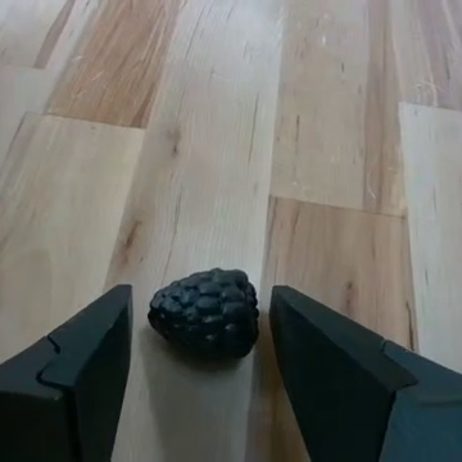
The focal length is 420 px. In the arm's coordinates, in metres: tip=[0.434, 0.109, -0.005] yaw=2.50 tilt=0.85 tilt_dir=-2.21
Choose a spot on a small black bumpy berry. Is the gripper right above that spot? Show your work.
Small black bumpy berry: pixel (205, 315)
Spot straight below the gripper: (211, 307)
Gap right in the picture: about -0.002 m
Gap up in the picture: about -0.004 m
Picture right, in the arm's axes = (cos(yaw), sin(yaw)) = (cos(2.50), sin(2.50)) = (-0.801, 0.598)
Picture up, in the arm's axes = (-sin(yaw), cos(yaw)) = (-0.598, -0.801)
Move = gap right * picture right + gap up * picture up = -0.002 * (-0.801, 0.598) + (-0.004) * (-0.598, -0.801) = (0.004, 0.002) m
Goal = tip + move = (0.434, 0.109) + (0.004, 0.002) = (0.438, 0.111) m
Length of the move = sqrt(0.004^2 + 0.002^2) = 0.004 m
Lined up (within 0.02 m)? 0.004 < 0.02, so yes
